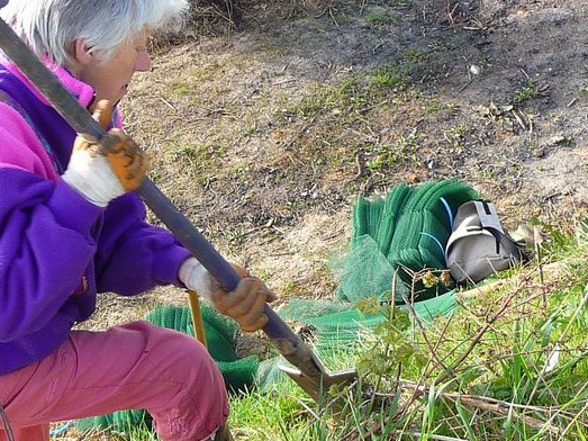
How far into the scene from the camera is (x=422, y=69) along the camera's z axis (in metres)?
6.01

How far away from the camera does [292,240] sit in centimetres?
498

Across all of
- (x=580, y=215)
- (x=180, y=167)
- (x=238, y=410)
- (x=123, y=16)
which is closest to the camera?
(x=123, y=16)

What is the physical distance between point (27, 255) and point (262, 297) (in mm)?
688

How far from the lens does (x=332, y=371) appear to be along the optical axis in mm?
2919

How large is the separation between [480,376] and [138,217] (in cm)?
111

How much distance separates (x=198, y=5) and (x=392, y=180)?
8.50 ft

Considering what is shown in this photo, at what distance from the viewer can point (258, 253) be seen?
4920 mm

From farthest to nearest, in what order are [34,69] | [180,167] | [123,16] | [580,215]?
1. [180,167]
2. [580,215]
3. [123,16]
4. [34,69]

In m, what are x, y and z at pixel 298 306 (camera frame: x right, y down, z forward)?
(0.02, 0.40, 4.10)

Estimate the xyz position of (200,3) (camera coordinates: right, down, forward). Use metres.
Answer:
(-0.73, -1.68, 6.93)

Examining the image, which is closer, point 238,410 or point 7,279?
point 7,279

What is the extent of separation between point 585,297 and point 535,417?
40 cm

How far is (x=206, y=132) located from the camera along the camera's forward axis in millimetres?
5854

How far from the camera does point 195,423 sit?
2468 millimetres

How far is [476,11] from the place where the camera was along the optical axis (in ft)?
21.2

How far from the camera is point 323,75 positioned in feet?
20.2

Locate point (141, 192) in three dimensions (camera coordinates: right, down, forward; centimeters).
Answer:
(-36, -6, 206)

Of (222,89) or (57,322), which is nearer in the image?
(57,322)

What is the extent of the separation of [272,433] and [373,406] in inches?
20.3

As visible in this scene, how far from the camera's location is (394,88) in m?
5.91

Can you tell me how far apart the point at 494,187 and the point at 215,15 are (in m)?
2.86

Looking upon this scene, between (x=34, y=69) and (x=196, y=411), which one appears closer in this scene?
(x=34, y=69)
